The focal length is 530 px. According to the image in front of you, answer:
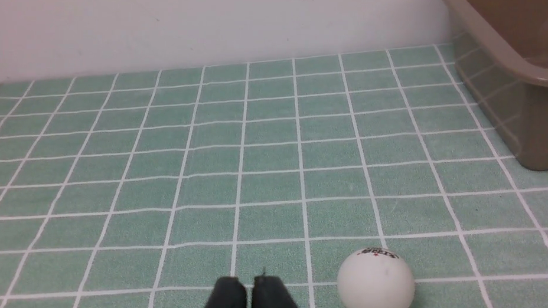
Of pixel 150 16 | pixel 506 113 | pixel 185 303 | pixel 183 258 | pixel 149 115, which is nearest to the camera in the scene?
pixel 185 303

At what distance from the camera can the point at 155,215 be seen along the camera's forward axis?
0.359 meters

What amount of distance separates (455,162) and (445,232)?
7.8 cm

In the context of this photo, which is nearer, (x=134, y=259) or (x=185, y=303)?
(x=185, y=303)

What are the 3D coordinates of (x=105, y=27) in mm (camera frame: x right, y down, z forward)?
(-166, -125, 525)

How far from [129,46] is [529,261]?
40.6 centimetres

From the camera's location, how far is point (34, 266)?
12.69 inches

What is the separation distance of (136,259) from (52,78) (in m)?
0.294

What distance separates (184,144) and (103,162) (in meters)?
0.066

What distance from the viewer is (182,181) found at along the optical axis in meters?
0.390

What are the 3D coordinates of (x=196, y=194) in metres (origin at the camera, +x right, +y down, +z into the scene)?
(-0.055, 0.029, 0.377)

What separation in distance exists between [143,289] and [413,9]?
1.261ft

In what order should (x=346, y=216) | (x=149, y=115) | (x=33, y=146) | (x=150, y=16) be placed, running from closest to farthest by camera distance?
(x=346, y=216), (x=33, y=146), (x=149, y=115), (x=150, y=16)

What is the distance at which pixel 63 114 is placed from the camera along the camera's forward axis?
0.476 meters

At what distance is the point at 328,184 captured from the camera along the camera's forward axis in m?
0.382

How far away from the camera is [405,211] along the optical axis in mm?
357

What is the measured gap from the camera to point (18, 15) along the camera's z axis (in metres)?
0.512

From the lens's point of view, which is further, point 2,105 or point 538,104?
point 2,105

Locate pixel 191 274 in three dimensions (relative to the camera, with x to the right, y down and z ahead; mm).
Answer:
(-50, 73, 314)

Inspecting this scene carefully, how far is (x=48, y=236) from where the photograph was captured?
13.56 inches

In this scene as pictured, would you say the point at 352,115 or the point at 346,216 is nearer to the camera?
the point at 346,216

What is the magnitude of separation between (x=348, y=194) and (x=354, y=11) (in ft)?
0.771

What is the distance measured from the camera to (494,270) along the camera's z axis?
31.3 centimetres
